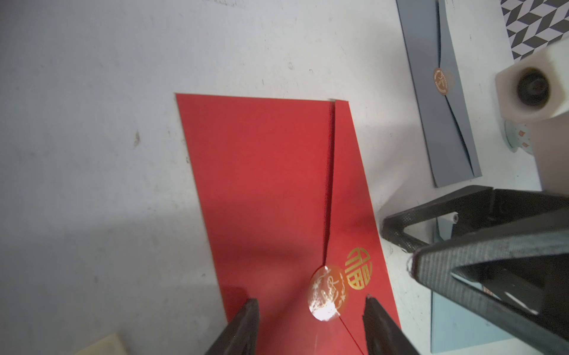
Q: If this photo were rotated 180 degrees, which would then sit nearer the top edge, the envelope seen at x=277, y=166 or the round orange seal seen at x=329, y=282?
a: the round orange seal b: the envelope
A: a
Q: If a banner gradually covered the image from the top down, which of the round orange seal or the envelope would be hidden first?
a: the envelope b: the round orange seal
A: a
